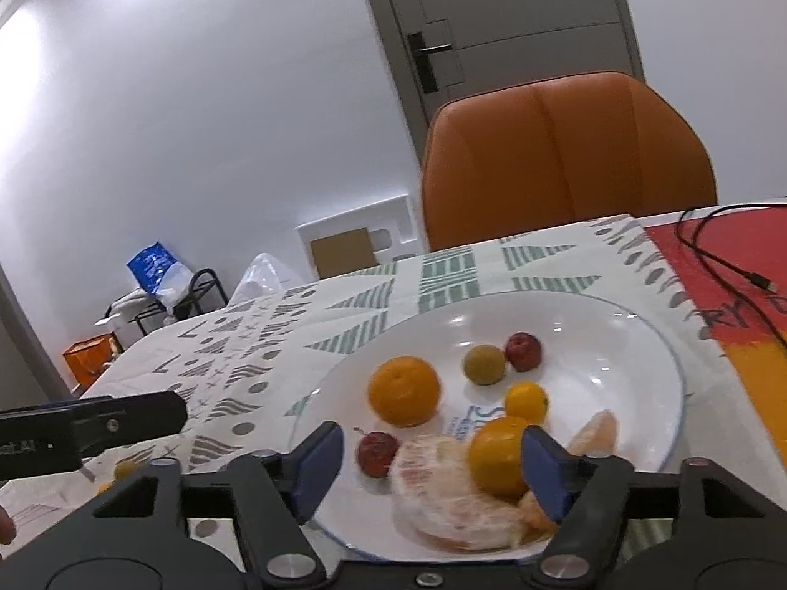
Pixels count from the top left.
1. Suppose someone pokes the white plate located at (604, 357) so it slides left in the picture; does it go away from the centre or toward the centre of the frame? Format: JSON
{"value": "toward the centre"}
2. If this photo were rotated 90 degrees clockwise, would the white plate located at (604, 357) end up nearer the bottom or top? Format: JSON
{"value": "bottom"}
